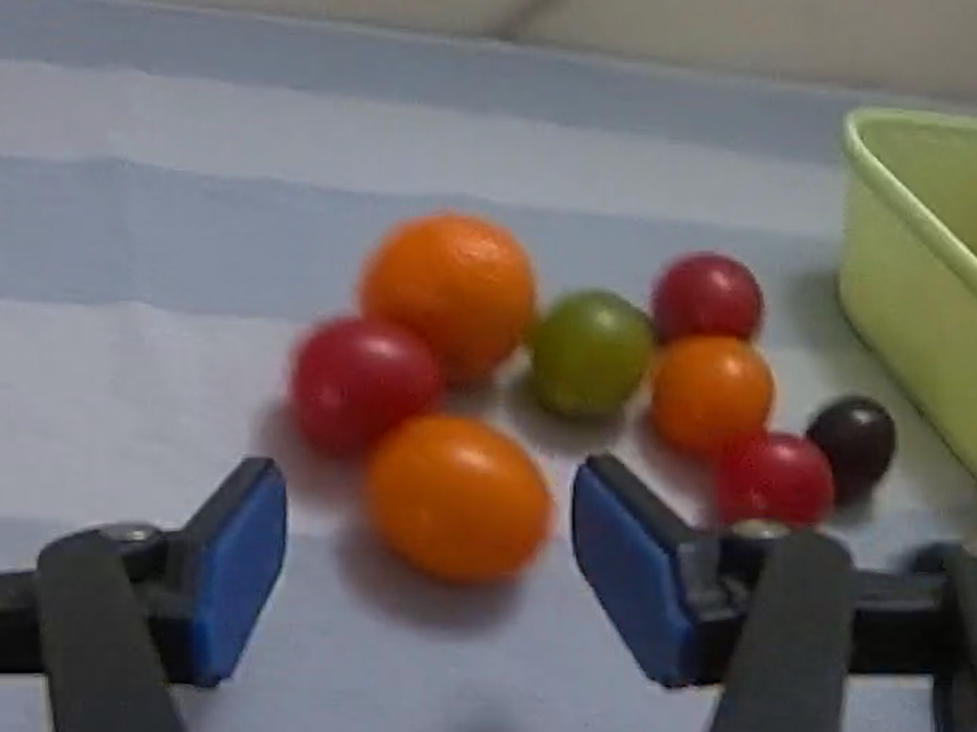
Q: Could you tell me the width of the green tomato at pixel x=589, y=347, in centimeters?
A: 2.7 cm
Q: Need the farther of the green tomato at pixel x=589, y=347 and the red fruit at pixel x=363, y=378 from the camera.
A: the green tomato
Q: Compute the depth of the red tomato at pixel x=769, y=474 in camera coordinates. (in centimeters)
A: 20.6 cm
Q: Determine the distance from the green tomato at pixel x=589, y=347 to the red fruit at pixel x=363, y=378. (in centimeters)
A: 5.6 cm
